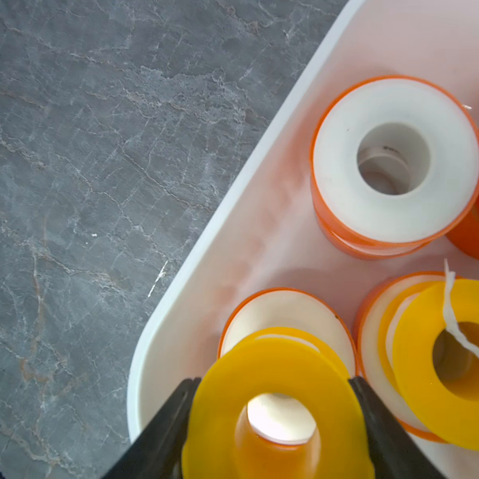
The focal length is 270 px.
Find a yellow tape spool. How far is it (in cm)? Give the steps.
Location: (271, 363)
Edge pixels: (192, 406), (359, 406)
Size in the image = 359 − 192 = 167 px
Real size ≈ 5.0 cm
Depth = focal length × real size / size in the image = 270 × 5.0 / 167 = 8.1 cm
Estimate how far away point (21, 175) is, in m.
0.212
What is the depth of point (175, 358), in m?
0.125
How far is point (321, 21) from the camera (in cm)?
19.2
